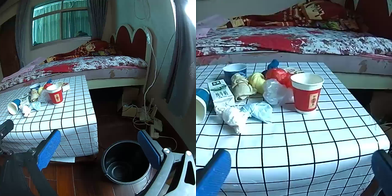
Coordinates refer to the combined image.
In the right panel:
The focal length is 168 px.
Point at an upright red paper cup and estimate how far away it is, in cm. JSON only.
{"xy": [307, 92], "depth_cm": 35.2}
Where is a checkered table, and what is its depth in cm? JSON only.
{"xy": [276, 149], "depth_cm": 28.4}
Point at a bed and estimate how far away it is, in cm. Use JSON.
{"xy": [276, 44], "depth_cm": 75.7}
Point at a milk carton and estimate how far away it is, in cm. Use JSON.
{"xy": [221, 92], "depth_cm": 37.8}
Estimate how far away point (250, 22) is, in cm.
134.9
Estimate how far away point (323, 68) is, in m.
0.675
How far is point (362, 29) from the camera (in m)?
1.430
